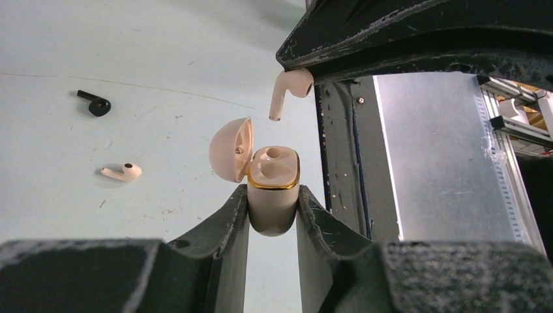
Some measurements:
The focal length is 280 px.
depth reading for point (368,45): 11.9cm
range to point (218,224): 9.4cm
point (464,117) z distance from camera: 60.1cm
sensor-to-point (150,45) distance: 30.4cm
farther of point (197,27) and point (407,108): point (407,108)
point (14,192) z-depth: 21.5cm
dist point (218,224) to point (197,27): 31.6cm
